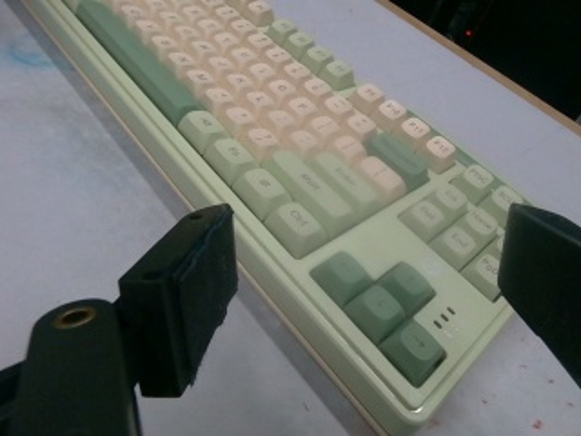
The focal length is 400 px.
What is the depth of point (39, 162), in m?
0.179
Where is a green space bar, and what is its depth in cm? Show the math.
Pixel: (155, 77)
Edge pixels: (125, 69), (147, 50)
Apparent size = sqrt((147 - 125)**2 + (69 - 50)**2) = 29 px
Real size ~ 1.6 cm
Depth = focal length * real size / apparent size = 400 * 1.6 / 29 = 22.1 cm
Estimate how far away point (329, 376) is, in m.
0.150
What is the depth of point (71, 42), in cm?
22.2
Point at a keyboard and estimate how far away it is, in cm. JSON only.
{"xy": [371, 208], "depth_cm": 18.4}
